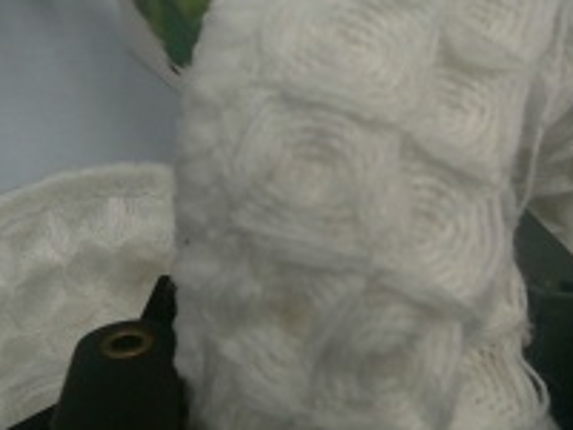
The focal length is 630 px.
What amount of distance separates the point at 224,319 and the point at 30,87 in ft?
0.689

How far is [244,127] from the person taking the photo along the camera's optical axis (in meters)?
0.062

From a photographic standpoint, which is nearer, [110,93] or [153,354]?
[153,354]

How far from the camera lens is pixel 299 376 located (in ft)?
0.202

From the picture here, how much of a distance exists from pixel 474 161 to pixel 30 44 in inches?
9.34

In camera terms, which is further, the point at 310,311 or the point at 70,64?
the point at 70,64

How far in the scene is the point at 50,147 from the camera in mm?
230

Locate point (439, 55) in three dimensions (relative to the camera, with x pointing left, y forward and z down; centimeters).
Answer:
(-1.6, 6.4, -1.7)

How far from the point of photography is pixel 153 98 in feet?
0.791

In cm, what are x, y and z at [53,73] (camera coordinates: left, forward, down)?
(9.2, 24.7, -5.6)

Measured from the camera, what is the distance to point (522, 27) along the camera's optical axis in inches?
2.63

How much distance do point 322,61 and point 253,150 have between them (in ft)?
0.037

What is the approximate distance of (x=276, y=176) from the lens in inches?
2.40

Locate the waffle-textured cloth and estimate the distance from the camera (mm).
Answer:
(371,216), 60 mm

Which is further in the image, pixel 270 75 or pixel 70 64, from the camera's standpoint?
pixel 70 64

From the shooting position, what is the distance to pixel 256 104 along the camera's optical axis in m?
0.062

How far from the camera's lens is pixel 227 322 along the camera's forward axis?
0.212 feet

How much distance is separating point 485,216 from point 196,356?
1.34 inches
